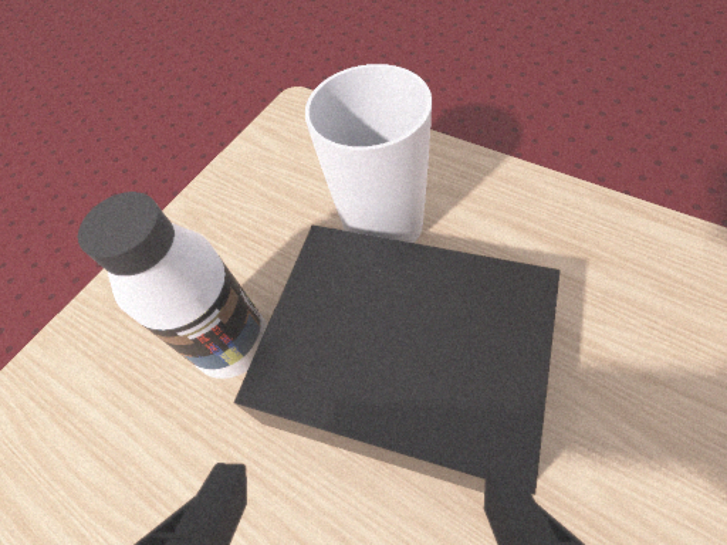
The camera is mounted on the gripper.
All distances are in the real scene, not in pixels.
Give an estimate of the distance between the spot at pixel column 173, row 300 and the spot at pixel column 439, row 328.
About 11 cm.
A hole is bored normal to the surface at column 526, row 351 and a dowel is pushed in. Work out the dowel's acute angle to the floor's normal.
About 0°.
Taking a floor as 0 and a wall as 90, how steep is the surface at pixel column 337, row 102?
About 88°.
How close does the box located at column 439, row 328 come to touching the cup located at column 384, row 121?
About 1 cm.
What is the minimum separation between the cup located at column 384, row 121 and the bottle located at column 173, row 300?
About 7 cm.
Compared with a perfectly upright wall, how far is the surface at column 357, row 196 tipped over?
About 3°.
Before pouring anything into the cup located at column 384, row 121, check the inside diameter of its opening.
About 6 cm.
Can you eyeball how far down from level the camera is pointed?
About 58°.
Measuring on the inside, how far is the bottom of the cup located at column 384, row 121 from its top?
About 9 cm.
